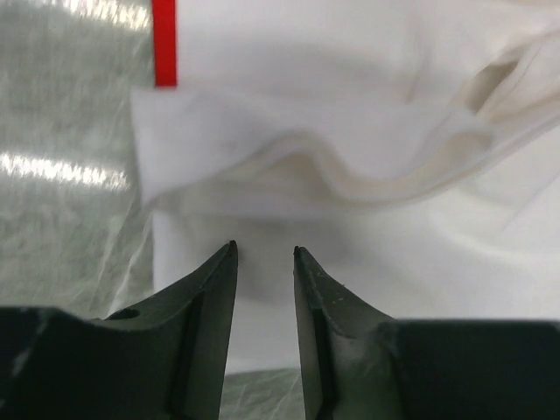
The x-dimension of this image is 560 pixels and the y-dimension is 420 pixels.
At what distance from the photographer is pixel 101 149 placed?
0.140 m

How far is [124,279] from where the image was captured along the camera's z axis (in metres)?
0.165

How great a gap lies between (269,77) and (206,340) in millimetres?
104

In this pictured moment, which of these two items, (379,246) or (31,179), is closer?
(31,179)

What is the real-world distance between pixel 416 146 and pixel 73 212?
15.6 cm

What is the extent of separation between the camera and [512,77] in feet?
0.506

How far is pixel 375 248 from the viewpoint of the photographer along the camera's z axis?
0.180 metres

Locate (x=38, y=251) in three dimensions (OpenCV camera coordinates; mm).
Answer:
(-106, 17, 150)

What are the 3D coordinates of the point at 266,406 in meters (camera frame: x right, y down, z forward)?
(-0.008, 0.129, 0.225)

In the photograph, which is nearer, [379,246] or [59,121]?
[59,121]

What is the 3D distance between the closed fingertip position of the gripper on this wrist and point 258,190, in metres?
0.028

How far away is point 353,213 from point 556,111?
112 millimetres

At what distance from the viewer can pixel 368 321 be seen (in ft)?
0.234

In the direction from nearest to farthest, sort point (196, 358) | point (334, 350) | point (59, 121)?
point (334, 350) < point (196, 358) < point (59, 121)

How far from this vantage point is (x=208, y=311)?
9.5 centimetres

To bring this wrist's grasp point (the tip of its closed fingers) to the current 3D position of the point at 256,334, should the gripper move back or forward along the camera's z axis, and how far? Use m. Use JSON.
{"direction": "forward", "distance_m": 0.041}

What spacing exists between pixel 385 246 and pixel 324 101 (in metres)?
0.082

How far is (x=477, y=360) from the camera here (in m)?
0.031

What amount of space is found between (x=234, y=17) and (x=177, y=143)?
54 mm

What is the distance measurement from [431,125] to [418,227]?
5.5 centimetres

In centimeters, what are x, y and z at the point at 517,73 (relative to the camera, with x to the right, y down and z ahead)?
(10.9, -6.3, 15.4)

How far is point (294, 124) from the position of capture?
0.145 metres

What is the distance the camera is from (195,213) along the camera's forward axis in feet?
0.512

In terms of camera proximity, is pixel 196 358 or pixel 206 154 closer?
pixel 196 358

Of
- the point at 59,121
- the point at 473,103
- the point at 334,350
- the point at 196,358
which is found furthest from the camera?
the point at 473,103

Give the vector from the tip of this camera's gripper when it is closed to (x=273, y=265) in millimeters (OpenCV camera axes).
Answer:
(3, 9, 24)

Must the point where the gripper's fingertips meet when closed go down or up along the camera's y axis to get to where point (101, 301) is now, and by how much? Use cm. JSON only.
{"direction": "down", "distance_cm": 2.6}
